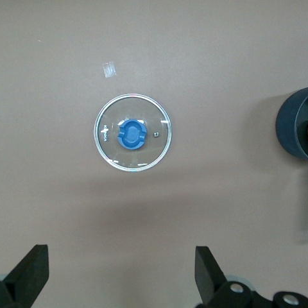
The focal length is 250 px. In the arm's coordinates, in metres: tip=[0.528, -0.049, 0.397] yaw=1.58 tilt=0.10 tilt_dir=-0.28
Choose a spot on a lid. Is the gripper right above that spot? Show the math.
Lid: at (133, 132)
Where the gripper would land: (138, 152)
Error right in the picture ≈ -0.009 m
Error up in the picture ≈ 0.046 m
Picture right, in the arm's axes = (cos(yaw), sin(yaw)) = (cos(1.58), sin(1.58)) = (-0.009, 1.000)
Picture up, in the arm's axes = (-sin(yaw), cos(yaw)) = (-1.000, -0.009)
Move = error right * picture right + error up * picture up = -0.009 * (-0.009, 1.000) + 0.046 * (-1.000, -0.009) = (-0.046, -0.009) m
New position = tip + move = (0.528, -0.049) + (-0.046, -0.009) = (0.482, -0.058) m
Distance to move = sqrt((-0.046)^2 + (-0.009)^2) = 0.047 m
Lined up (within 0.02 m)? 0.047 >= 0.02, so no
